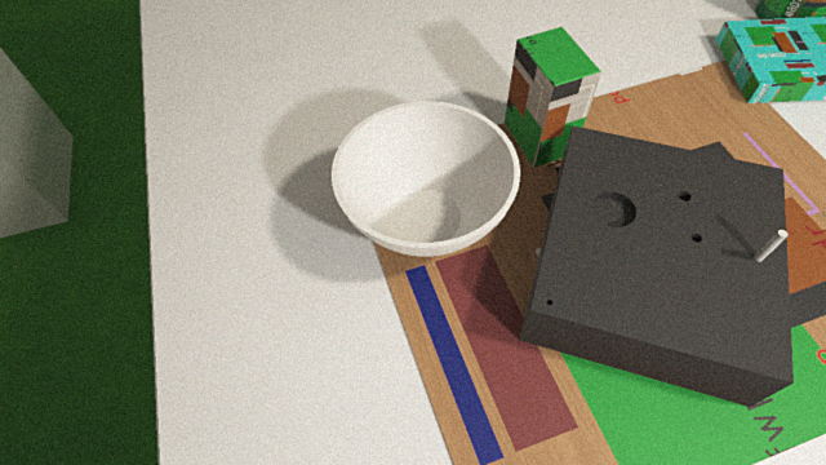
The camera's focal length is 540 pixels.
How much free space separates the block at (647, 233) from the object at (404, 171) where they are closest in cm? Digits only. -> 2.9
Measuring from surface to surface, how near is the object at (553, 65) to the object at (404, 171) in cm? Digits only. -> 4.1
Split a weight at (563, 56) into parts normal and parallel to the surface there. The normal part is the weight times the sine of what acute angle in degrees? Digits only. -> 90
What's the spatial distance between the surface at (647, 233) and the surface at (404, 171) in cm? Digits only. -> 18.4
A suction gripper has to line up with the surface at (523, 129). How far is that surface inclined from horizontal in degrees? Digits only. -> 90
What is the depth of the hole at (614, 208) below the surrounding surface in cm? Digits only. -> 0.8
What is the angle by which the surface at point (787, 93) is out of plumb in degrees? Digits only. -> 0
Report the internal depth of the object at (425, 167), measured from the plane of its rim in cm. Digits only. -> 6.0
